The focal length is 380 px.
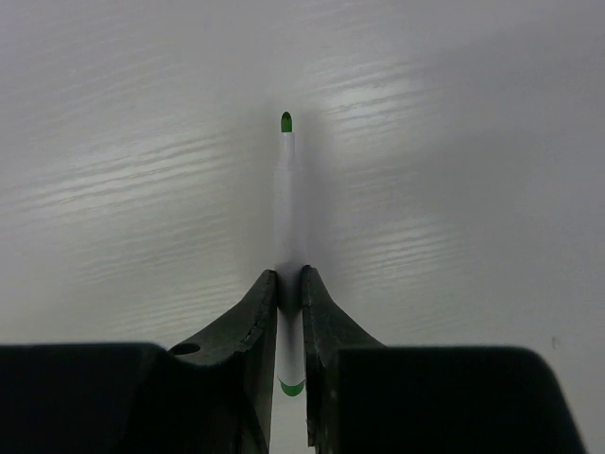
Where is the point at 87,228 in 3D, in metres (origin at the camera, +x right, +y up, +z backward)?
(-0.096, 0.001, -0.163)

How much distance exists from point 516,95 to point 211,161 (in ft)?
0.432

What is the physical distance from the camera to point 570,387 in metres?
0.187

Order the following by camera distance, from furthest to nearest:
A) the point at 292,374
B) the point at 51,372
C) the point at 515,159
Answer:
the point at 515,159
the point at 292,374
the point at 51,372

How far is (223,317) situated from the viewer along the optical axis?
96mm

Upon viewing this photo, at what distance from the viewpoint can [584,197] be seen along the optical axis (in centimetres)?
16.6

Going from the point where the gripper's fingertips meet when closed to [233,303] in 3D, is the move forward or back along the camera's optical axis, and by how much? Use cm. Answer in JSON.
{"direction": "forward", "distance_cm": 2.4}

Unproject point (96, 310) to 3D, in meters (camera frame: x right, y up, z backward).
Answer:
(-0.096, -0.038, -0.172)

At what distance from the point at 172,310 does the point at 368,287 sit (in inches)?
3.59

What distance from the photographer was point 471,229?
168 millimetres

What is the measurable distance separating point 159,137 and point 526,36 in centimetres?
15.6

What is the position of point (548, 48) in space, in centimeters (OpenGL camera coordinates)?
(10.0, 7.4, -15.2)

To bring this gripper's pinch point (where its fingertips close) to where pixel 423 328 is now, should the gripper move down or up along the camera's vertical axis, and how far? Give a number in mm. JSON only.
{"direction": "down", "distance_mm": 28}

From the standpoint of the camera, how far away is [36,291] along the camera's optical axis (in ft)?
0.556

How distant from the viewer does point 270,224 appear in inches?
6.49

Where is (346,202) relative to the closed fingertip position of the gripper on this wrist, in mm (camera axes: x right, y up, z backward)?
(24, 31, -14)

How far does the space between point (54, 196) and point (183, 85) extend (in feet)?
0.244

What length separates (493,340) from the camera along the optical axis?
0.593 ft

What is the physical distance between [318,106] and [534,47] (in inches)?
3.62

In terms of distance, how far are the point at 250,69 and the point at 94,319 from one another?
13.3 cm

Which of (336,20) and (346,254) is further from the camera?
(346,254)

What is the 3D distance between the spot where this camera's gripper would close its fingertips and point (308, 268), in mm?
10

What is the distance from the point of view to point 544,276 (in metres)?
0.174

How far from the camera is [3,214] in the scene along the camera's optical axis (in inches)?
6.34

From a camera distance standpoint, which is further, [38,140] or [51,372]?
[38,140]

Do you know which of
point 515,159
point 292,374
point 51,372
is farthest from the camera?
point 515,159

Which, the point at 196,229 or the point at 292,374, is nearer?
the point at 292,374
